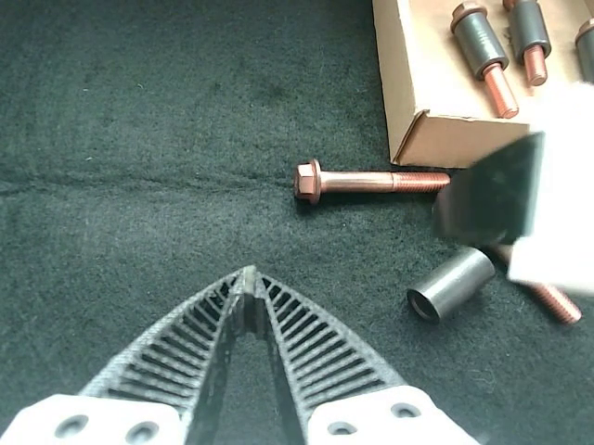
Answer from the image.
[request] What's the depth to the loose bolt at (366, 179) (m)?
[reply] The loose bolt at (366, 179) sits about 0.187 m away.
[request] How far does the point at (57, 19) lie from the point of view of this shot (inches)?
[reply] 8.7 in, roughly.
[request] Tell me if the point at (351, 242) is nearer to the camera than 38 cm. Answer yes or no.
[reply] Yes.
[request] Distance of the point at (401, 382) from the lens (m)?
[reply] 0.084 m, roughly.
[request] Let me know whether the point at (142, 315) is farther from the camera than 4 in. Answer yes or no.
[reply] Yes.
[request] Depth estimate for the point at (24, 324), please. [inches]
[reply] Maybe 6.2 in.
